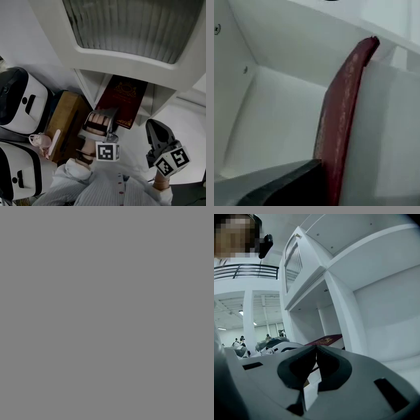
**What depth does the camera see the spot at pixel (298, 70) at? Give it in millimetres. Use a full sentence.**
From the viewpoint of this photo, the spot at pixel (298, 70) is 315mm away.

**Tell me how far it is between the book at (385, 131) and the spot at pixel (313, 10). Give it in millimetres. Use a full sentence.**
Going straight from the book at (385, 131) to the spot at pixel (313, 10) covers 140mm.

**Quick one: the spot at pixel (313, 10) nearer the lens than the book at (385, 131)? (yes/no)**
No

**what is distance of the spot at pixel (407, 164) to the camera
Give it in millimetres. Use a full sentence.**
The spot at pixel (407, 164) has a depth from the camera of 77mm.

